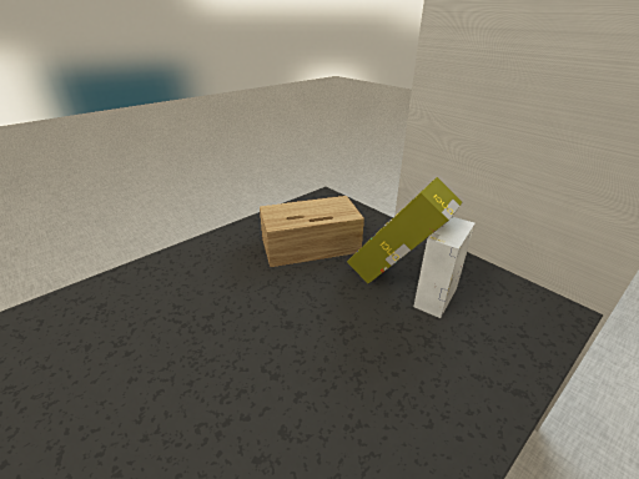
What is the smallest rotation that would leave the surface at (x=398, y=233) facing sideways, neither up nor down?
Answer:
0°
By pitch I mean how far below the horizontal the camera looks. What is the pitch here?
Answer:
33°
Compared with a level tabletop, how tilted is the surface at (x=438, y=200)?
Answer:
34°
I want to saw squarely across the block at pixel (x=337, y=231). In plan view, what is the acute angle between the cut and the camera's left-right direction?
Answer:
74°
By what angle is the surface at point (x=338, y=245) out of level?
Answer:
90°
